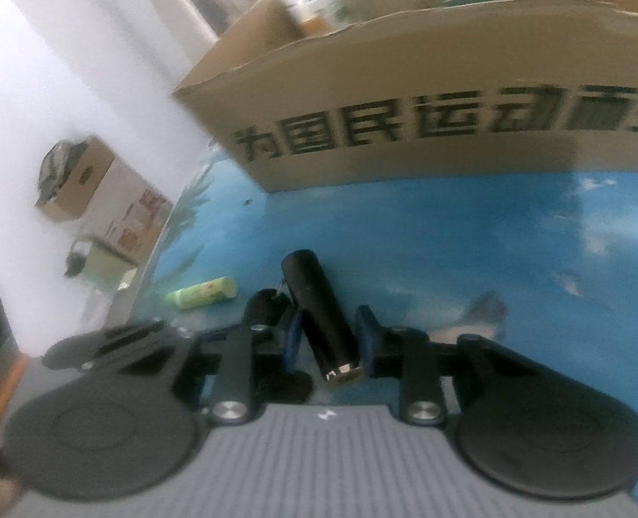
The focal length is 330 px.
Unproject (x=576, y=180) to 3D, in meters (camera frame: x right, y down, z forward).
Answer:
(0.154, -0.045, 0.148)

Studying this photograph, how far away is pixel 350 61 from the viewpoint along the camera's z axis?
137 millimetres

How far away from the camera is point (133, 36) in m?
0.787

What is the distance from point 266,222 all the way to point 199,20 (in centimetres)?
109.0

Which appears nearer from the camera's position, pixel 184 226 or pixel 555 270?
pixel 555 270

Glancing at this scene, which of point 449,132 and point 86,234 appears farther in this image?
point 86,234

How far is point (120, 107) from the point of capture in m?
0.868

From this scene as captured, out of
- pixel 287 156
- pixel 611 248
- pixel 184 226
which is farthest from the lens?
pixel 184 226

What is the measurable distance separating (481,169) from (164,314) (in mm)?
263

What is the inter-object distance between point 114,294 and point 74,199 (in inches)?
20.62

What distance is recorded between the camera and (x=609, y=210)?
13.1 cm

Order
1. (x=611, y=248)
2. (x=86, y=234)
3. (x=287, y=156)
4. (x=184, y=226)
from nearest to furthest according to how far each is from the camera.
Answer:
(x=611, y=248)
(x=287, y=156)
(x=184, y=226)
(x=86, y=234)

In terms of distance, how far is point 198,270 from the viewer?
261 mm

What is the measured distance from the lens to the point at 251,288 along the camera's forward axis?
0.728 feet

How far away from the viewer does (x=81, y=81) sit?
726 millimetres

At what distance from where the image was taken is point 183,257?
0.282m

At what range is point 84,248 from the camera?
114.7 cm

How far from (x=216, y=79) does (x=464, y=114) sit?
140mm

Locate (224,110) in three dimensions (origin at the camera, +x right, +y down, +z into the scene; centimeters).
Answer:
(-6.1, -9.3, 18.7)

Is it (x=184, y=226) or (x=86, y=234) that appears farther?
(x=86, y=234)

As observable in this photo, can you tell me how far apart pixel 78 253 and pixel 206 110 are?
138.9cm

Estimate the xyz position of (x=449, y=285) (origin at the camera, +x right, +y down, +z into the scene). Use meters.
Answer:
(0.067, 0.014, 0.160)

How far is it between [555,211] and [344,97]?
0.439 feet
